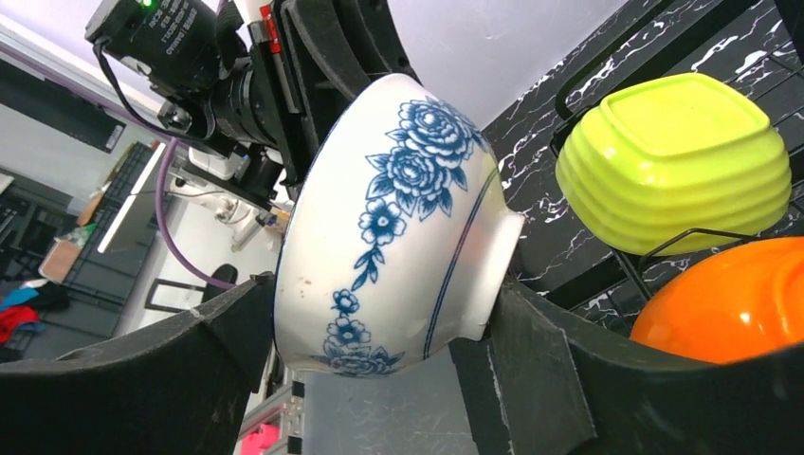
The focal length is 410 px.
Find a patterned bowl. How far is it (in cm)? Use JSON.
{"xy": [406, 227], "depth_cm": 10.7}
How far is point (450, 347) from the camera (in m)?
0.59
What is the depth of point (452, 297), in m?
0.12
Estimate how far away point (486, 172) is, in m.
0.12
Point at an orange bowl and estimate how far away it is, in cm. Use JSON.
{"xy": [724, 315], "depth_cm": 13.6}
